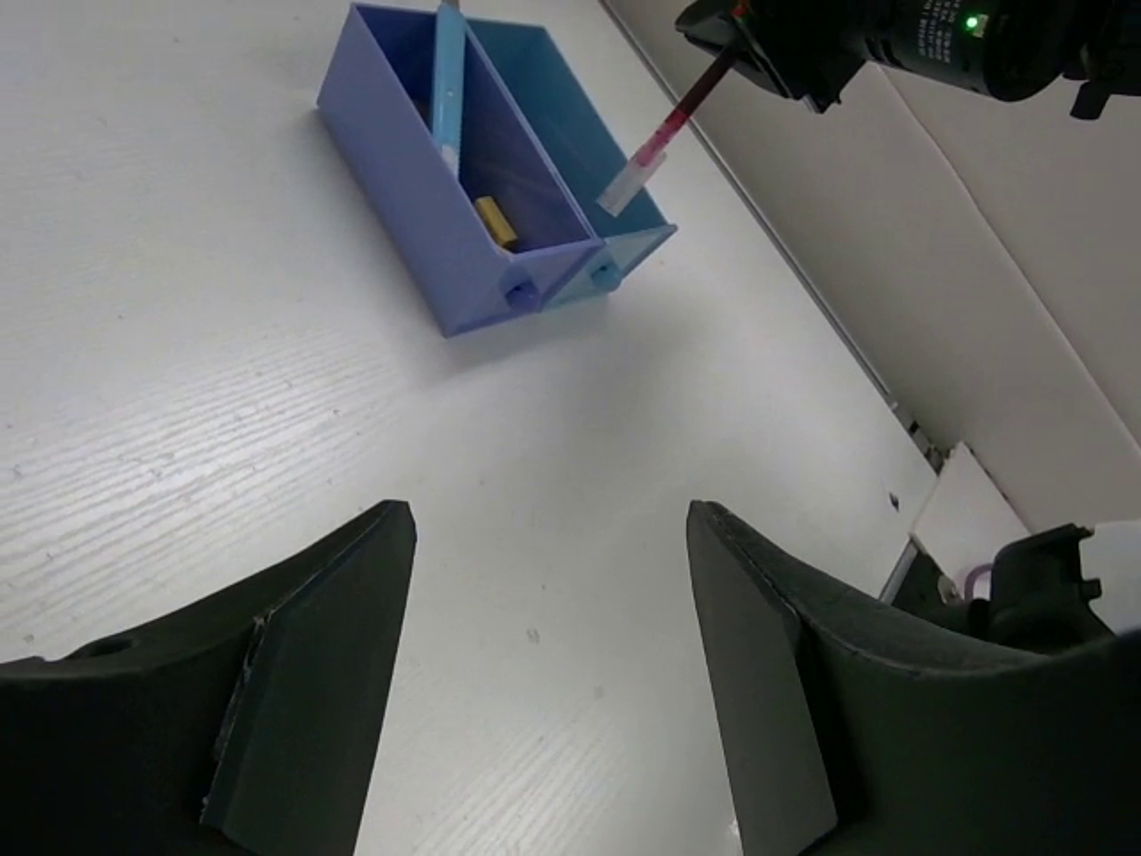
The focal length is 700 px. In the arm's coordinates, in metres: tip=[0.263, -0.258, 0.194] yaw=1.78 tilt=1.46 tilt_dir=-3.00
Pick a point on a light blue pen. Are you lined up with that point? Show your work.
Light blue pen: pixel (450, 138)
Spot straight below the gripper: (313, 681)
Error right in the picture ≈ 0.002 m
Error up in the picture ≈ 0.276 m
Picture right, in the arm's axes = (cos(yaw), sin(yaw)) = (cos(1.78), sin(1.78)) = (-0.208, 0.978)
Picture up, in the arm's axes = (-sin(yaw), cos(yaw)) = (-0.978, -0.208)
Move = error right · picture right + error up · picture up = 0.002 · (-0.208, 0.978) + 0.276 · (-0.978, -0.208) = (-0.270, -0.055) m
Target = tip + move = (0.263, -0.258) + (-0.270, -0.055) = (-0.007, -0.313) m
Length of the move = √((-0.270)² + (-0.055)²) = 0.276 m
Lined up (within 0.02 m)? 0.276 ≥ 0.02, so no
